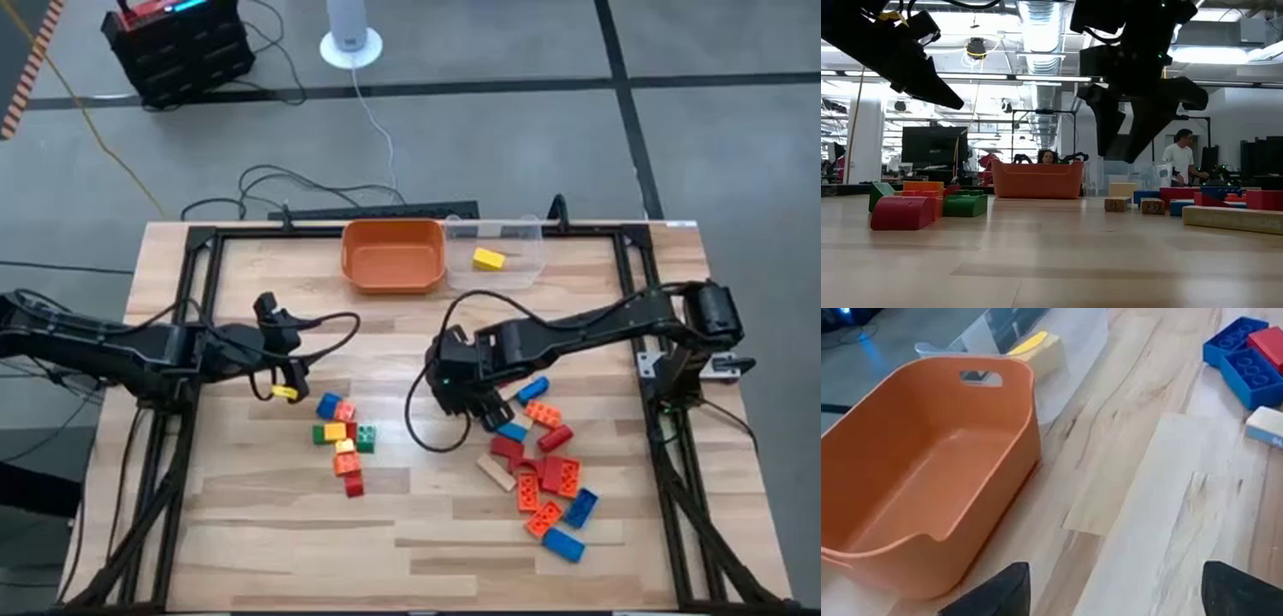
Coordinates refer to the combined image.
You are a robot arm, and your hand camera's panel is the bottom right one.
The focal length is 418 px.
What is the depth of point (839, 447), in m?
0.336
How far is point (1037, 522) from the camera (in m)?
0.330
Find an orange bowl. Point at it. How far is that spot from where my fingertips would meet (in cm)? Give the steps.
Where the fingertips would meet: at (1116, 583), depth ≈ 11.0 cm
Orange bowl: at (908, 468), depth ≈ 39.2 cm
Ahead = object depth - fingertip depth = 39.2 - 11.0 = 28.2 cm
Right of the fingertips ≈ -17.0 cm
Down from the fingertips ≈ -5.8 cm
Distance = √(ahead² + right² + down²) = √(28.2² + (-17.0)² + (-5.8)²) = 33.4 cm
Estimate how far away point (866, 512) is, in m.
0.358
